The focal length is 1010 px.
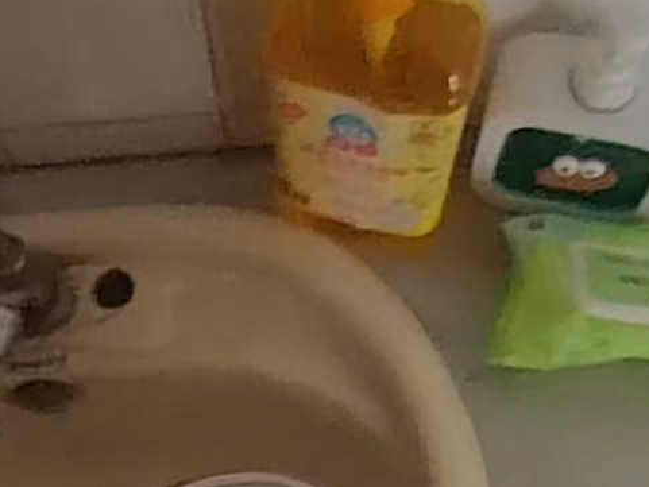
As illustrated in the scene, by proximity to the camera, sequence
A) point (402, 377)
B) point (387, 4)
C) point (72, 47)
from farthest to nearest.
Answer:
point (72, 47), point (402, 377), point (387, 4)

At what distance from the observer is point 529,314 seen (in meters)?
0.603

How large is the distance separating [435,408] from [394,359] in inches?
1.47

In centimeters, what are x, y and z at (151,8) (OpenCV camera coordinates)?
(-11.3, -15.2, 66.0)

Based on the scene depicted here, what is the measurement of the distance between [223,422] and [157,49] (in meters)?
0.251

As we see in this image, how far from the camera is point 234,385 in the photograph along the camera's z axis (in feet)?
2.040

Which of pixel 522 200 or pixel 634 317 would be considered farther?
pixel 522 200

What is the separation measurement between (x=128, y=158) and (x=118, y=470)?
8.60 inches

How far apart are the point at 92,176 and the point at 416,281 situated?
0.790ft

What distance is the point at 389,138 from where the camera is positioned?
1.783ft

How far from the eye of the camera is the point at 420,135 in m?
0.536

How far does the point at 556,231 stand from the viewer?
2.031 feet

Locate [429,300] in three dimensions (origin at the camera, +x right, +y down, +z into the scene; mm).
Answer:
(71, 39, 683)

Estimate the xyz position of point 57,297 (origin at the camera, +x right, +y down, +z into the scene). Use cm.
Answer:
(-16.8, 3.4, 63.2)

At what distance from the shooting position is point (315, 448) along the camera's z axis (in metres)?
0.614

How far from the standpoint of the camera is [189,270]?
0.633 m

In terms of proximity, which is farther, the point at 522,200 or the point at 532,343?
the point at 522,200

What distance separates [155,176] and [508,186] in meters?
0.249

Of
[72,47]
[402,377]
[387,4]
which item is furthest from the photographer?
[72,47]

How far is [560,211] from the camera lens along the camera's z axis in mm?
655

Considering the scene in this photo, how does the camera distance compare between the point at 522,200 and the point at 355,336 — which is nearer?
the point at 355,336

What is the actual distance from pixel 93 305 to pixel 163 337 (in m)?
0.050

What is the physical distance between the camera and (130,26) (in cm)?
66.4
